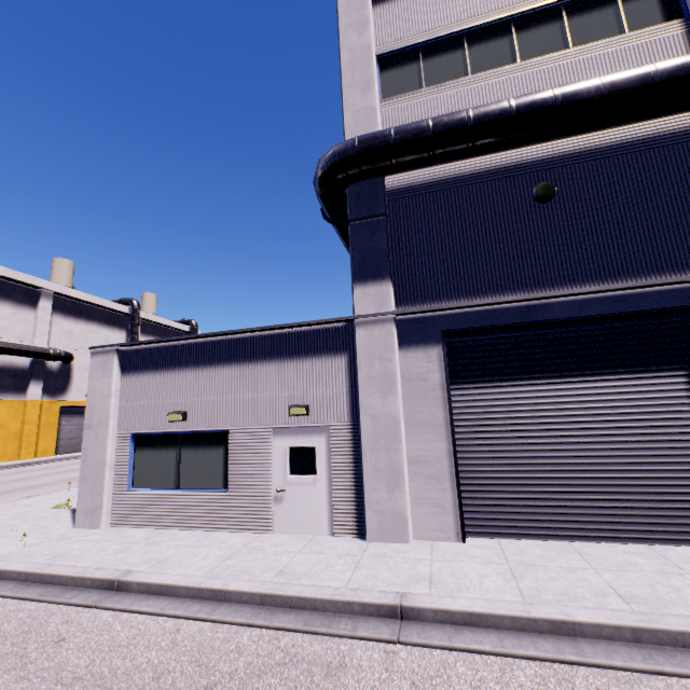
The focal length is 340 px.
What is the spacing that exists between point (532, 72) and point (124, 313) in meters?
43.3

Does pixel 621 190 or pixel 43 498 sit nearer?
pixel 621 190

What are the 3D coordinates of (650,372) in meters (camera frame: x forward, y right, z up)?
(6.95, 6.16, -0.55)

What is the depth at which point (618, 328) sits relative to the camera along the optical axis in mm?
7246

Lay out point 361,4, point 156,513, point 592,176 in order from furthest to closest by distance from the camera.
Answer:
point 361,4
point 156,513
point 592,176

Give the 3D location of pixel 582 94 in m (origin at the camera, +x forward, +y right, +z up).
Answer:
(6.81, 4.69, 4.95)

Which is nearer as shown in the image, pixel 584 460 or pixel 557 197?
pixel 584 460

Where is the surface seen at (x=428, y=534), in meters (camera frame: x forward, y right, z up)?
(7.23, 1.75, -3.96)

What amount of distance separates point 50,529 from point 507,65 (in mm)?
16952

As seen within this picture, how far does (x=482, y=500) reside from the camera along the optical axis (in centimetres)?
733

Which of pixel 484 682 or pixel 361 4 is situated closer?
pixel 484 682

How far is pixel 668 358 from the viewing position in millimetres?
6910

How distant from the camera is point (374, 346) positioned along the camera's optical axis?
799 cm

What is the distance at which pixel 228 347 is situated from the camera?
9242 mm

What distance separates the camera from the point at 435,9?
30.7ft

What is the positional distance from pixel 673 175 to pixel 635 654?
855 cm

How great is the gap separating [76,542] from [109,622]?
13.0 feet

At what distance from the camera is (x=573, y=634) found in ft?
14.3

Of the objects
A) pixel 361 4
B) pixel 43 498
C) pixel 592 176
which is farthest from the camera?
pixel 43 498

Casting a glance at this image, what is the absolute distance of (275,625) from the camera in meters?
4.91

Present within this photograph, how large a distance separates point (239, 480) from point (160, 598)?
293 centimetres

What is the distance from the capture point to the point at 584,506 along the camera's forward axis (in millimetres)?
6855

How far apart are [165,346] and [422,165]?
826cm
